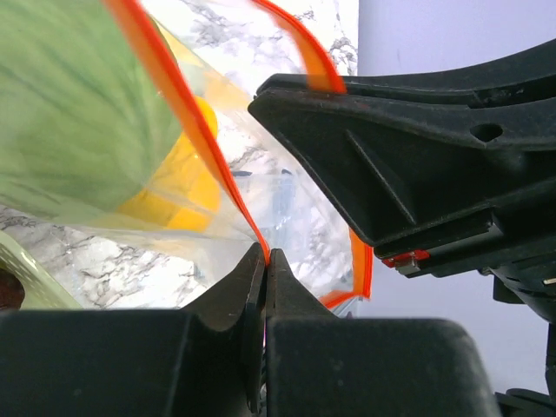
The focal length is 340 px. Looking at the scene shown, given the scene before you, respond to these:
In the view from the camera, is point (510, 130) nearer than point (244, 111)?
Yes

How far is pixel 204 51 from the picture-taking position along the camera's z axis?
1.234ft

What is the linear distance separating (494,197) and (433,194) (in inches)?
0.83

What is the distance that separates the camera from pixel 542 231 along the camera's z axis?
4.60 inches

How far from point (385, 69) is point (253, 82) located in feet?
1.187

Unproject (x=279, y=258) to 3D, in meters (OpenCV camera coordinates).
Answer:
(0.000, 0.016, 0.122)

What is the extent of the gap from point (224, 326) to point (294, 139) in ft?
0.282

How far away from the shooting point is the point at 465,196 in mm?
123

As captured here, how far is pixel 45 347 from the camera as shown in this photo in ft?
0.101

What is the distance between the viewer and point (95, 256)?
0.313m

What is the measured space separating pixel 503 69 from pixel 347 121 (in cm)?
6.0

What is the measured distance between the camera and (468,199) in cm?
12.2

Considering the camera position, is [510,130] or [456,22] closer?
[510,130]

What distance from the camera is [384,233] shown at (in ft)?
0.468

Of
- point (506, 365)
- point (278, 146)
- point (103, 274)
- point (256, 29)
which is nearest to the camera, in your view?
point (103, 274)

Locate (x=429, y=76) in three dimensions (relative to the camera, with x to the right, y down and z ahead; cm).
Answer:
(5.7, -5.2, 12.9)

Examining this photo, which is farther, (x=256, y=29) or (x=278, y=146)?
(x=278, y=146)

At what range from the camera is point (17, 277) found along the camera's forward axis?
0.233 m

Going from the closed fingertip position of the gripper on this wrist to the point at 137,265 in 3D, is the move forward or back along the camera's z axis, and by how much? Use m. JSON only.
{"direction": "forward", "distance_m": 0.201}

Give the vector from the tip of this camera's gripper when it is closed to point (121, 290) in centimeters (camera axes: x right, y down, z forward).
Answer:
(-15.3, 5.9, 18.9)

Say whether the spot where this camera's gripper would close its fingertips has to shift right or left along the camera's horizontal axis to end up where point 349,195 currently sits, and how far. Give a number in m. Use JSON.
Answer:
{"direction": "right", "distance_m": 0.035}

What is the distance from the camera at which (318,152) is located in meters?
0.133

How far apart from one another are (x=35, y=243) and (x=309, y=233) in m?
0.437

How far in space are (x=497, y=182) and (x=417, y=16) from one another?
2.116 ft

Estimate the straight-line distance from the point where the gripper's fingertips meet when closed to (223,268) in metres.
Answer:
0.282

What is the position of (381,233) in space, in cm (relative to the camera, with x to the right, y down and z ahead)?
(4.3, 0.9, 14.3)

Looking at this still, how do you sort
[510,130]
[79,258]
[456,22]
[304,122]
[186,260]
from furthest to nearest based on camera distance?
[456,22] > [186,260] > [79,258] > [304,122] > [510,130]
